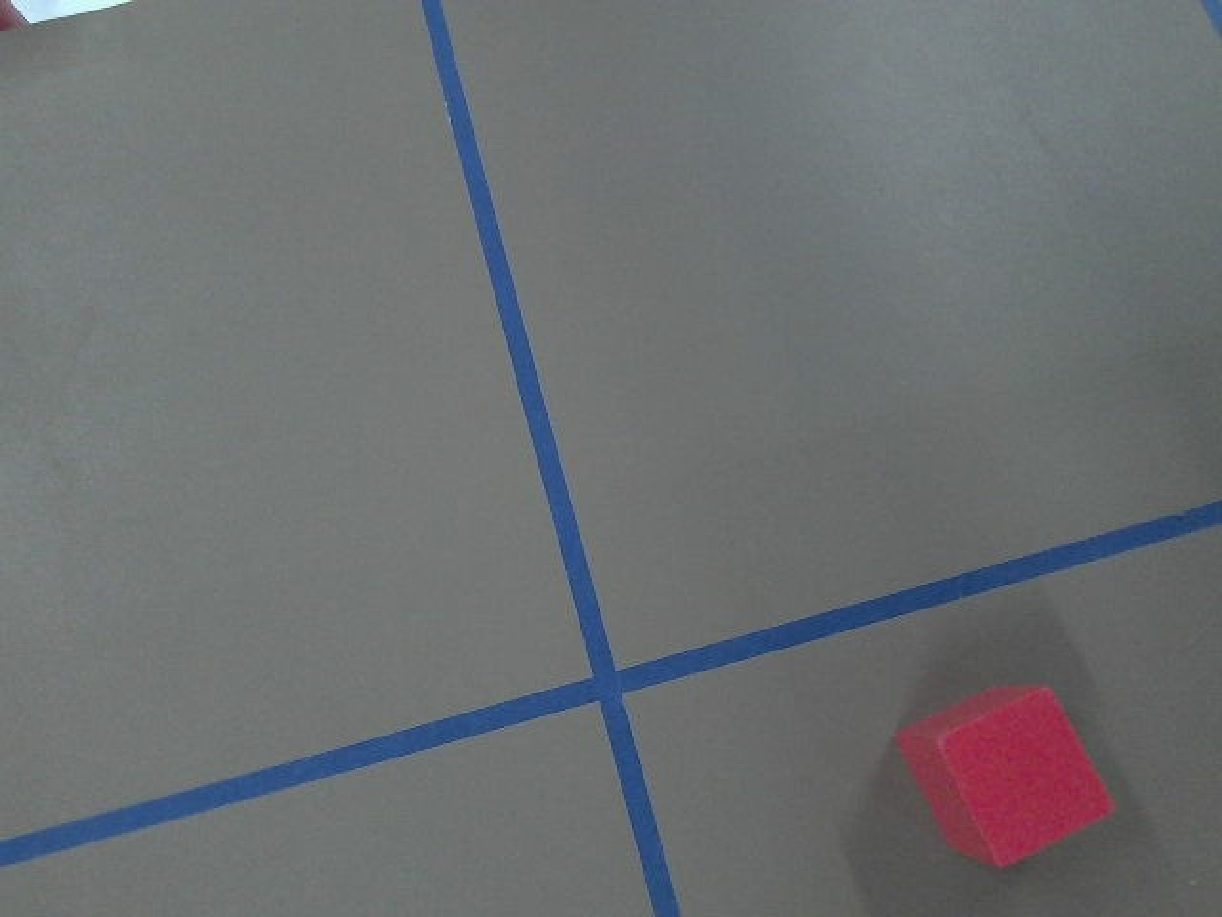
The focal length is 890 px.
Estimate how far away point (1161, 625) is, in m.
0.389
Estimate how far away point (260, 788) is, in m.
0.372
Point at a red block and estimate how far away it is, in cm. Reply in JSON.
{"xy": [1007, 776], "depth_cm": 32.6}
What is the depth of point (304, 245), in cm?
43.2
